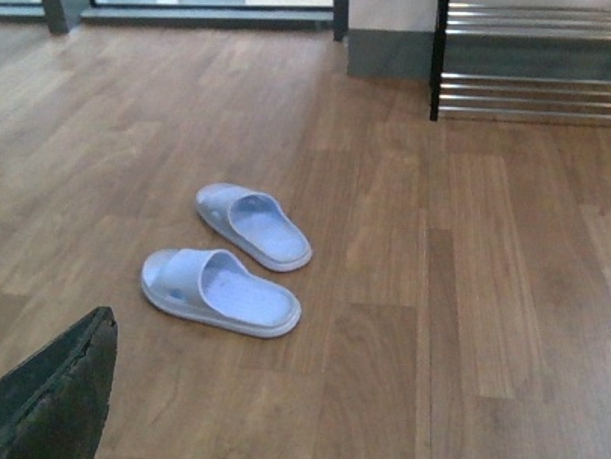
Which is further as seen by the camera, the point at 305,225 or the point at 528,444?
the point at 305,225

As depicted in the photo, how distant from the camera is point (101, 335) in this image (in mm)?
93

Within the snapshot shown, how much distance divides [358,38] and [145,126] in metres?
0.531

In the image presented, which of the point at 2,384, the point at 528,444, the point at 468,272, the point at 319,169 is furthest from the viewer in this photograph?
the point at 319,169

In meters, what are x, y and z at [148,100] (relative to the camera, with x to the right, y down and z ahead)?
(-0.369, -0.305, 1.406)

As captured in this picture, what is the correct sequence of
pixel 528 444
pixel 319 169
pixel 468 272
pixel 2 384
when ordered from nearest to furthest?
1. pixel 2 384
2. pixel 528 444
3. pixel 468 272
4. pixel 319 169

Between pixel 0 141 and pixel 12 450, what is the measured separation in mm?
1345

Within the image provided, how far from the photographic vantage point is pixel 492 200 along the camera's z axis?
40.07 inches

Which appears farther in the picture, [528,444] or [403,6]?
[403,6]

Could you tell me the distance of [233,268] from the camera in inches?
33.31

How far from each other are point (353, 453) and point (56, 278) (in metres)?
0.508

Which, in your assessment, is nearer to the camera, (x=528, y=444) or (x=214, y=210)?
(x=528, y=444)

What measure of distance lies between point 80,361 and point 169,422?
64.3cm

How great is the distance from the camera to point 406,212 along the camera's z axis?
0.994m

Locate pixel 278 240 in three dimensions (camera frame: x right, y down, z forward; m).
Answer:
(-0.041, 0.016, 0.912)

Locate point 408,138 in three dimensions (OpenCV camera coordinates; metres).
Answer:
(0.208, -0.186, 1.211)

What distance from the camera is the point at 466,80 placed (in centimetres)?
141.1

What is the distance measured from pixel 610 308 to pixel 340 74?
3.019 feet

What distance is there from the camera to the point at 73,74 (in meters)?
1.557

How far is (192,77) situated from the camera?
59.35 inches

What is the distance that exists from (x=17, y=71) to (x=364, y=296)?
1.236 metres

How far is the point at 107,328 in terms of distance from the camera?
0.317ft

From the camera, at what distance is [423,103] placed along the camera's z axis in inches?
53.12
